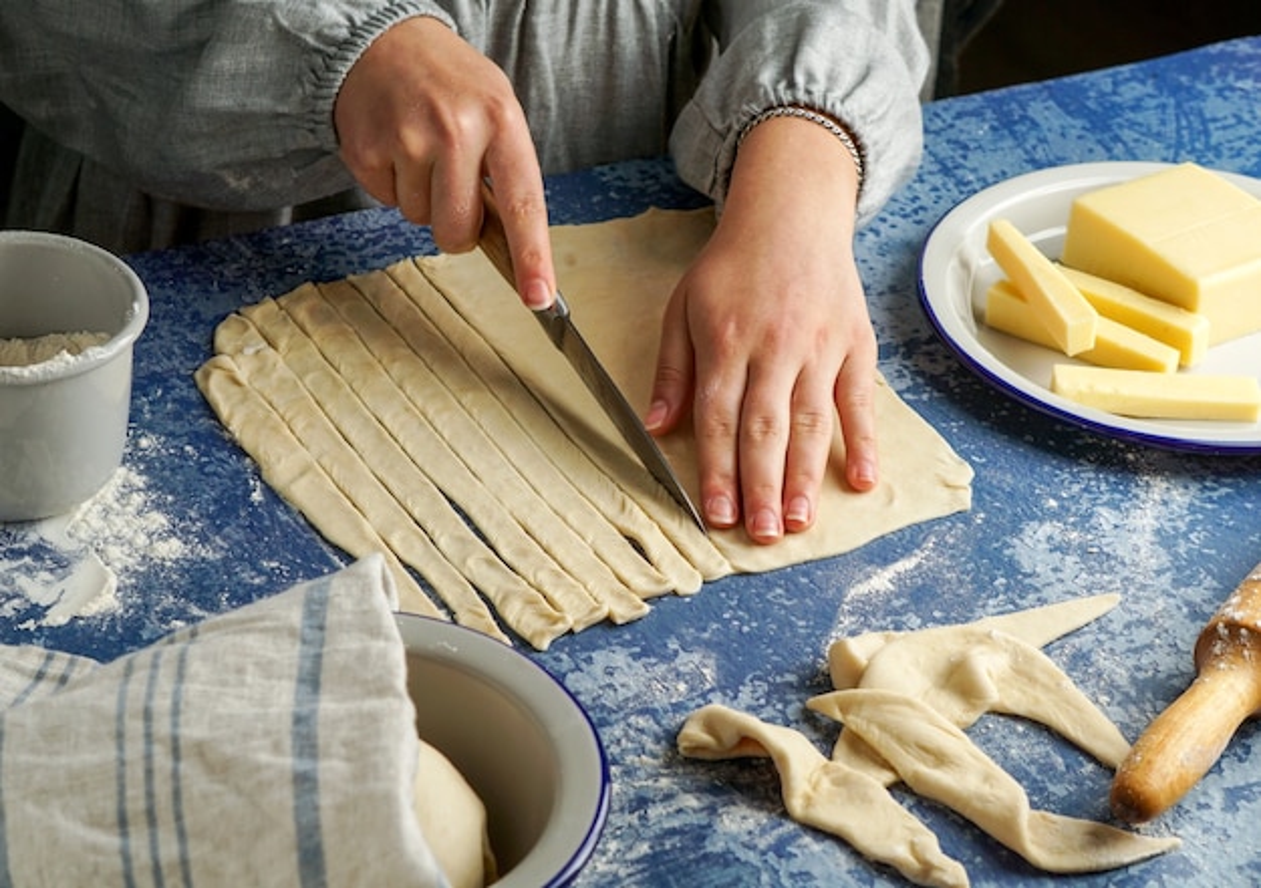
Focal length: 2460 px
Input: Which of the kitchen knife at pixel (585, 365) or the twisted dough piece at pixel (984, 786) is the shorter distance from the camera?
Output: The twisted dough piece
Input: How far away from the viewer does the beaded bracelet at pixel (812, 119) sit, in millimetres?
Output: 1197mm
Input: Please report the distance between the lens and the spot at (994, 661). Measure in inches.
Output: 38.2in
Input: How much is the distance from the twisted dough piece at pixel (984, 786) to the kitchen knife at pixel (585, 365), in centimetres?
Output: 27.7cm
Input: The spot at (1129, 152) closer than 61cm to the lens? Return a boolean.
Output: False
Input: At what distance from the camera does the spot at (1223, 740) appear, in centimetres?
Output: 93.0cm
